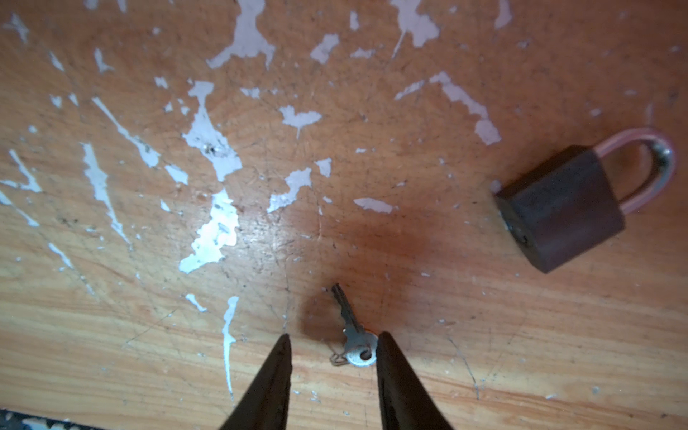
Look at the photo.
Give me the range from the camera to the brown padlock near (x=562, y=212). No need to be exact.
approximately 79 mm
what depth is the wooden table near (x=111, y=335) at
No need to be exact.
approximately 112 mm
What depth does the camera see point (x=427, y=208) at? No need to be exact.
approximately 92 mm
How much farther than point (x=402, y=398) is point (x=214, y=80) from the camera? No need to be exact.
approximately 20 mm
